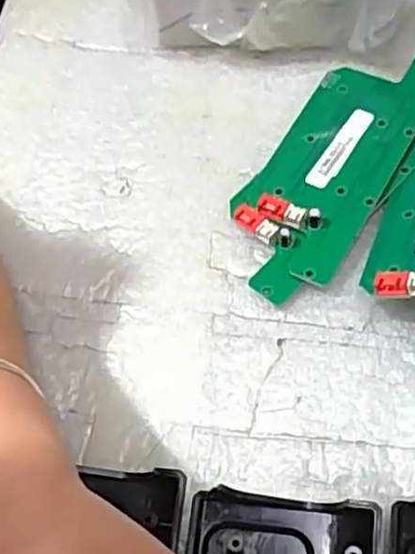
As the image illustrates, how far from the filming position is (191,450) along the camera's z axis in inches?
10.53

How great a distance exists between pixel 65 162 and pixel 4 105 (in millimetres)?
53

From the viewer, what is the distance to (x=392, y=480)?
0.254m

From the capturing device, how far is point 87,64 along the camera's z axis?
0.372 meters

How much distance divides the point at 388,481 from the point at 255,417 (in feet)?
0.190

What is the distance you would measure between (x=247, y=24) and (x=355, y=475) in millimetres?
228

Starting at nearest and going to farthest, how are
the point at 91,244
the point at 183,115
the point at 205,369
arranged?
the point at 205,369
the point at 91,244
the point at 183,115

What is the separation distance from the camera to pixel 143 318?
29.6 centimetres

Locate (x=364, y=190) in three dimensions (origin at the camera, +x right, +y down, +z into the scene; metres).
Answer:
(0.071, -0.039, 0.311)

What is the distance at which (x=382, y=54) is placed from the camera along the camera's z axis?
0.354m

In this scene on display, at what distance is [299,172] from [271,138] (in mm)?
29

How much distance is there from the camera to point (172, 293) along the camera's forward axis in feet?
0.989

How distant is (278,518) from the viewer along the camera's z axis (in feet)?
0.809

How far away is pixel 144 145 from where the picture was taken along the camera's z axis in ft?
1.129

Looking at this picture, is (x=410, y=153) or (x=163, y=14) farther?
(x=163, y=14)

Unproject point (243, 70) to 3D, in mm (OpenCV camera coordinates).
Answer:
(19, -106, 365)

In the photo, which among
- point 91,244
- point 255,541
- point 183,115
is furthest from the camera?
point 183,115

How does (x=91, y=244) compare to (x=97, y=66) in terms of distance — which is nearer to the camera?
(x=91, y=244)

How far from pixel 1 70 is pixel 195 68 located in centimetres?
10.3

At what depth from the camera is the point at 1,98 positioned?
36.7 centimetres

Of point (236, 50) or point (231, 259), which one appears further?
point (236, 50)

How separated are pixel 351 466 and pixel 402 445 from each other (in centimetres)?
2.3

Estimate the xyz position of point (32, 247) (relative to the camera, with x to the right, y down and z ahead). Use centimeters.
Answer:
(-8.0, -1.3, 31.6)
